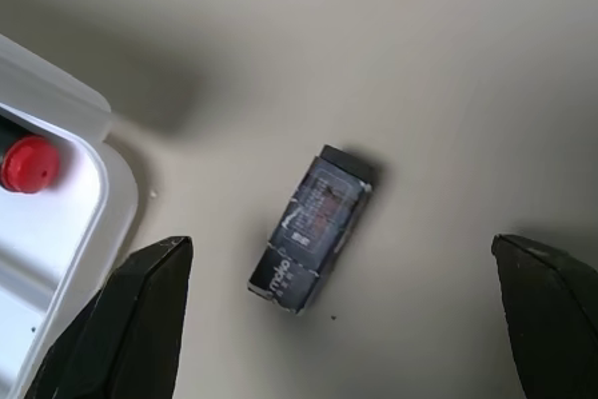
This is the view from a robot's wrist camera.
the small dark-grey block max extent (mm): 42
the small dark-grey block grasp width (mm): 18
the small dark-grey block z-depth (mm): 133
